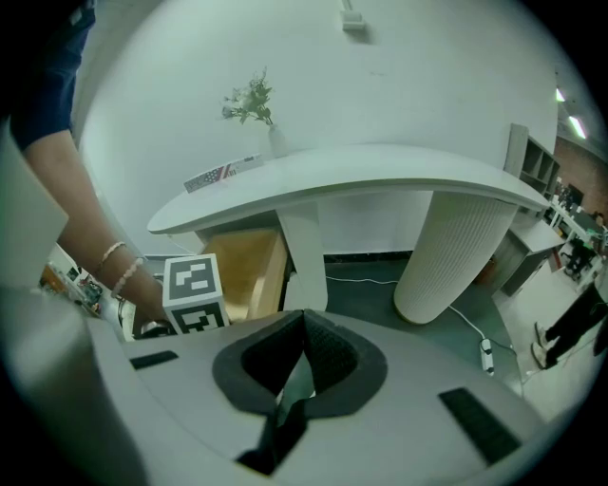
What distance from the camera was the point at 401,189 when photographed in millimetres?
159

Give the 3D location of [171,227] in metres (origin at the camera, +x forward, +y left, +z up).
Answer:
(0.165, 0.194, 0.020)

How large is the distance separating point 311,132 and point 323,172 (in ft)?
1.588

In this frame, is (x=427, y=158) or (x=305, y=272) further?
(x=305, y=272)

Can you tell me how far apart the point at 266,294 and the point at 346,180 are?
211 mm

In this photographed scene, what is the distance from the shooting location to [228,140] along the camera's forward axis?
22.32 inches

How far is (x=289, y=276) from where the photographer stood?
0.347m

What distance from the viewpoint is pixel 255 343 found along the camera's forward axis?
61 mm

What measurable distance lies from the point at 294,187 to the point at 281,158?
1.246ft

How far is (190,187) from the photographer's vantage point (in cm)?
34.3

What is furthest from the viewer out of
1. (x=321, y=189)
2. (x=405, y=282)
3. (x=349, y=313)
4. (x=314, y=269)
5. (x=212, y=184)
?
(x=349, y=313)

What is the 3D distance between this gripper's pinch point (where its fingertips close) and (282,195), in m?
0.123

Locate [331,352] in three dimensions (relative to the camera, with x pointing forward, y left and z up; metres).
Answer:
(0.071, -0.016, -0.065)

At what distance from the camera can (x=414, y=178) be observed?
148 millimetres

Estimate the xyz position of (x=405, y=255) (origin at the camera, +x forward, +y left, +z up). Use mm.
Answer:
(879, -705, -102)

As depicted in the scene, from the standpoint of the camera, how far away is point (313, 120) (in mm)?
495

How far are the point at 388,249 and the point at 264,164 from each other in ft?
2.890

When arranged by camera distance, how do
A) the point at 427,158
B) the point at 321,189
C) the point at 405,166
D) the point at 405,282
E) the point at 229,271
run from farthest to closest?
the point at 405,282 > the point at 229,271 > the point at 427,158 > the point at 405,166 > the point at 321,189

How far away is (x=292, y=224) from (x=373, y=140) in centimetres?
55.5

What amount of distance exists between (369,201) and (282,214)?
1.917ft

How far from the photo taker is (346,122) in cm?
48.5

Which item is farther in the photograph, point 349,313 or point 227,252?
point 349,313

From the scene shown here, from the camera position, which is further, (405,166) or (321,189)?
(405,166)

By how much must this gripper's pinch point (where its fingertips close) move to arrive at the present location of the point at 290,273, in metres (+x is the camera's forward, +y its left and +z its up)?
(0.253, 0.029, -0.031)

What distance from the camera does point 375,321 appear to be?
25.92 inches

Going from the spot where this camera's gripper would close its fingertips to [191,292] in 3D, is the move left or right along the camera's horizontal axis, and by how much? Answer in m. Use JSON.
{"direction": "left", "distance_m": 0.108}

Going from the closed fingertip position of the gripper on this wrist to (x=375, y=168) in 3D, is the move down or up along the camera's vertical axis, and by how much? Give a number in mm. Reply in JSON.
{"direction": "up", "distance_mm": 165}
